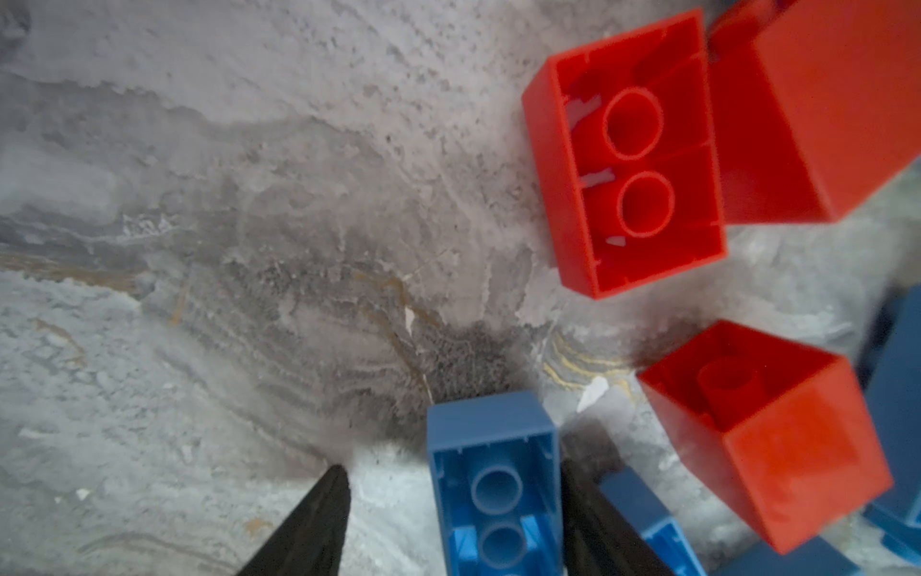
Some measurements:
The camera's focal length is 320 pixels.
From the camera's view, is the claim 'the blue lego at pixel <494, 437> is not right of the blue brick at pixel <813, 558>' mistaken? no
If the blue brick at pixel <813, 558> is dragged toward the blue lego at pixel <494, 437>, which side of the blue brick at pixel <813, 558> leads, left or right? left
